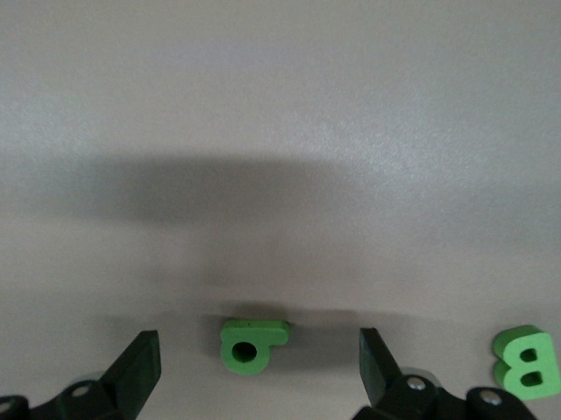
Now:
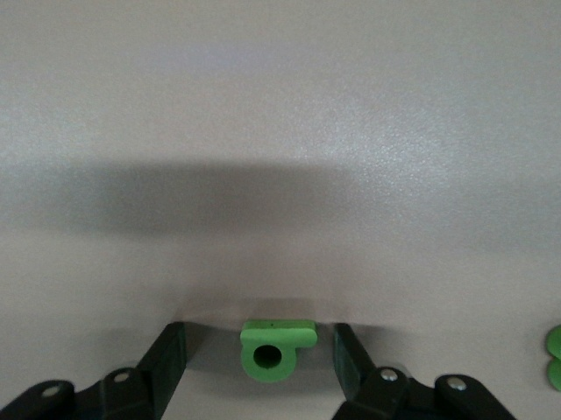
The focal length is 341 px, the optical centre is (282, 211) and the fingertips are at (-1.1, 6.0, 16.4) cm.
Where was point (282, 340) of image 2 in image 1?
[257, 338]
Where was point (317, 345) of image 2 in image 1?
[289, 343]
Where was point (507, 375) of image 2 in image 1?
[457, 374]
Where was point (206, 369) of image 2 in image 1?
[192, 352]
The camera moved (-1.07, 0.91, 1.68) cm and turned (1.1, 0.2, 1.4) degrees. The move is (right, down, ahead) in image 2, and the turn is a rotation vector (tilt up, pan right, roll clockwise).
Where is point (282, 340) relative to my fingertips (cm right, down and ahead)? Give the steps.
Same point in image 1: (257, 338)
Lens distortion: small
Corrected for the turn = (257, 338) rotated by (-1.1, -0.2, -1.4) degrees = (259, 346)
Disparity in x = 259 - 282 = -23 px
Pixels from centre = 259 - 282 = -23 px
Depth = (focal length * move right - pixels from centre * move ahead) / disparity = (341 * (-1.07) - (-23) * 1.68) / (-23) = (-364.87 - (-38.64)) / (-23) = -326.23 / (-23) = 14.2 cm
Right of the camera = (x - centre x) * depth / focal length = (282 - 282) * 14.2 / 341 = 0.0 cm
Down from the camera = (y - centre y) * depth / focal length = (340 - 211) * 14.2 / 341 = 5.4 cm
Offset = (right, down, depth) - fingertips = (0.0, 5.4, 14.2) - (-1.1, 6.0, 16.4) = (1.1, -0.6, -2.2) cm
Between the fingers? yes
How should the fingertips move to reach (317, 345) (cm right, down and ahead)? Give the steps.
Same point in image 1: (289, 343)
Lens distortion: small
Corrected for the turn = (289, 343) rotated by (-1.1, -0.2, -1.4) degrees = (291, 350)
Disparity in x = 291 - 317 = -26 px
Pixels from centre = 291 - 282 = 9 px
Depth = (focal length * move right - pixels from centre * move ahead) / disparity = (341 * (-1.07) - 9 * 1.68) / (-26) = (-364.87 - 15.12) / (-26) = -379.99 / (-26) = 14.6 cm
Right of the camera = (x - centre x) * depth / focal length = (317 - 282) * 14.6 / 341 = 1.5 cm
Down from the camera = (y - centre y) * depth / focal length = (345 - 211) * 14.6 / 341 = 5.7 cm
Offset = (right, down, depth) - fingertips = (1.5, 5.7, 14.6) - (-1.1, 6.0, 16.4) = (2.6, -0.3, -1.8) cm
Between the fingers? maybe
